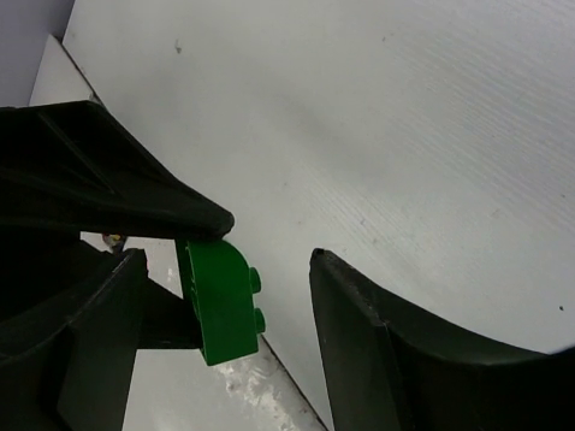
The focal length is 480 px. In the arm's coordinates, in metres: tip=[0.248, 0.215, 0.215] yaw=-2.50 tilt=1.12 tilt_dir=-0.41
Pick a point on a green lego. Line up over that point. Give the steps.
Green lego: pixel (219, 282)
Spot straight below the gripper: (477, 232)
Gap right in the picture ≈ -0.009 m
Gap up in the picture ≈ -0.010 m
Picture right, in the arm's axes = (cos(yaw), sin(yaw)) = (cos(-2.50), sin(-2.50)) = (-0.801, -0.598)
Picture up, in the arm's axes = (-sin(yaw), cos(yaw)) = (0.598, -0.801)
Move = gap right * picture right + gap up * picture up = -0.009 * (-0.801, -0.598) + (-0.010) * (0.598, -0.801) = (0.001, 0.013) m
Goal = tip + move = (0.248, 0.215) + (0.001, 0.013) = (0.249, 0.228) m
Length of the move = sqrt(0.001^2 + 0.013^2) = 0.013 m
Lined up before the move (within 0.02 m)? 0.013 < 0.02, so yes
